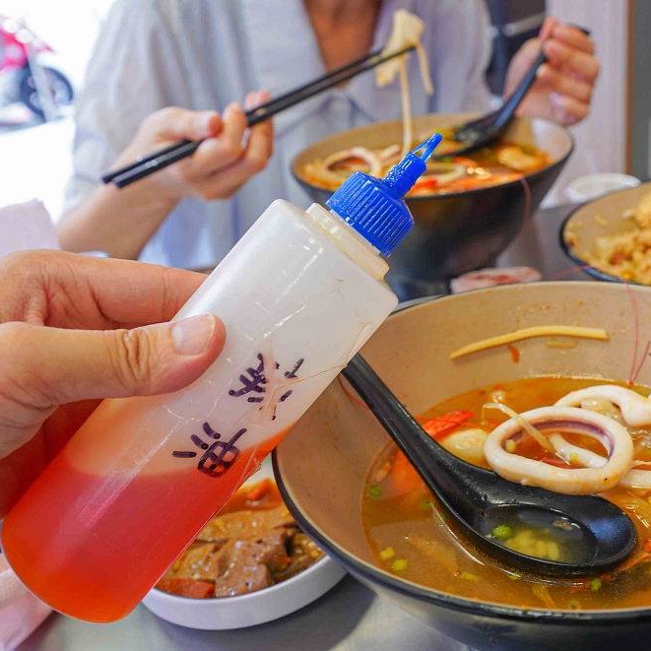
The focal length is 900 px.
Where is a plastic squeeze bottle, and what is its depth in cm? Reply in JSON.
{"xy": [225, 410], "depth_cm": 30.0}
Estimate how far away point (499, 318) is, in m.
0.407
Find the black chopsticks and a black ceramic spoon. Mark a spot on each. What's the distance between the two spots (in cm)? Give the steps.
Black chopsticks: pixel (253, 116), depth ≈ 54.3 cm
Black ceramic spoon: pixel (502, 497), depth ≈ 34.0 cm
Offset in the image plane ≈ 23.7 cm
Depth offset = 54.3 − 34.0 = 20.3 cm
Distance = √(offset in the image plane² + depth offset²) = √(23.7² + 20.3²) = 31.2 cm
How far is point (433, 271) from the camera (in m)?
0.520
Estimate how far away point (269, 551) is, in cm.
36.5
